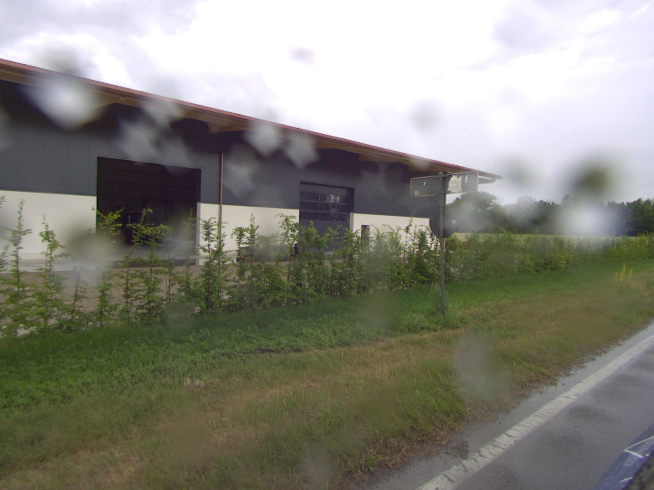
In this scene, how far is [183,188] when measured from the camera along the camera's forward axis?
47578 millimetres

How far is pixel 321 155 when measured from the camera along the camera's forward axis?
32.5 metres

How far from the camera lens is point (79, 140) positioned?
801 inches

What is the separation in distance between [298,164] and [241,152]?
4.90 m

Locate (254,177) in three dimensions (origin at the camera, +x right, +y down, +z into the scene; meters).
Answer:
(-4.75, -4.29, 28.11)

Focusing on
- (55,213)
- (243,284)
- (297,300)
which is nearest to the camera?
(243,284)

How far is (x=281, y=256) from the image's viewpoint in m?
8.92

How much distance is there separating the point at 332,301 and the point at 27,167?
17351 mm

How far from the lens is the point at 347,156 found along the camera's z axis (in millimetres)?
34577

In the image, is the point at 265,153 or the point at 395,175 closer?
the point at 265,153

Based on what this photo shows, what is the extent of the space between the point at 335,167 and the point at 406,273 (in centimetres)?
2263

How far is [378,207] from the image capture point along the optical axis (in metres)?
37.6

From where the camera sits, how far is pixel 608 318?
7889 mm

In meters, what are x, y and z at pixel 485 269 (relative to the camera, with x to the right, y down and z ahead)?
(5.38, 0.80, 15.43)

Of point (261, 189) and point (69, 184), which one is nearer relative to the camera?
point (69, 184)

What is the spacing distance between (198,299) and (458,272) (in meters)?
9.36

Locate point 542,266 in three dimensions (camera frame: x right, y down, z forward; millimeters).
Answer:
(8862, 852, 18866)

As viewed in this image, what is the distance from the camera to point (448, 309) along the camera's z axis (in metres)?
8.76

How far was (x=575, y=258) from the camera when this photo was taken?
22.1 m

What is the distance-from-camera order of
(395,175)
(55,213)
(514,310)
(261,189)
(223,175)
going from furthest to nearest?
(395,175) → (261,189) → (223,175) → (55,213) → (514,310)

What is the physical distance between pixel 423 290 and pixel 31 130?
1864cm

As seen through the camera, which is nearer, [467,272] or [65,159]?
[467,272]

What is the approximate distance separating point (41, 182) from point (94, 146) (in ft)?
10.0
